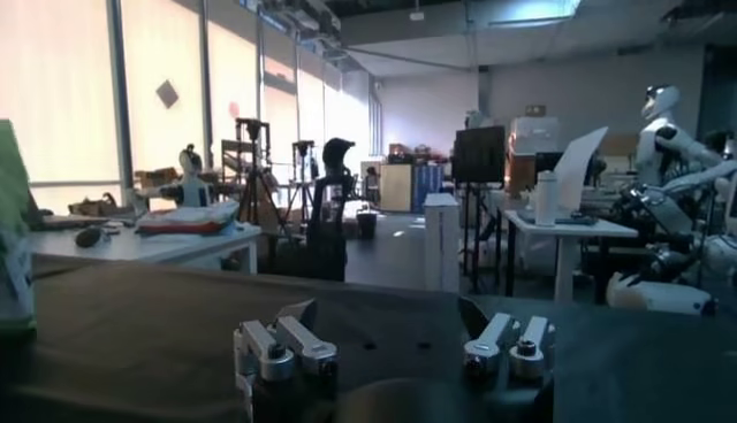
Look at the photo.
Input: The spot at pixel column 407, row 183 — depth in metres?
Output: 8.08
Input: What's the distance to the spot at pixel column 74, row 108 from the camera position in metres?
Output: 3.56
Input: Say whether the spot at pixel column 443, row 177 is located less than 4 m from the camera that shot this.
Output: No.
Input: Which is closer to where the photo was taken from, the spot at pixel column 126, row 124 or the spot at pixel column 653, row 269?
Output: spot at pixel column 653, row 269
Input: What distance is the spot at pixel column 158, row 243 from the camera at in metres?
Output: 1.12
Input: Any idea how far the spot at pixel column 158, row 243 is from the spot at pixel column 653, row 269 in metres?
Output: 2.14
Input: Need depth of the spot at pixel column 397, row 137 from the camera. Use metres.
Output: 7.92
